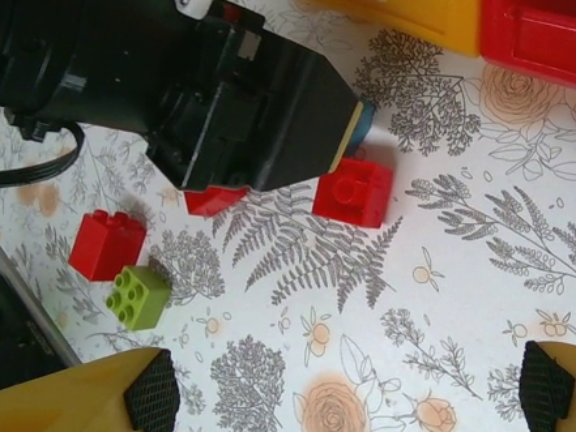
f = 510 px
<question>How far forward is the red brick seen at (354, 192), measured from the fingertips along where the gripper points in inches?</question>
<answer>6.2</answer>
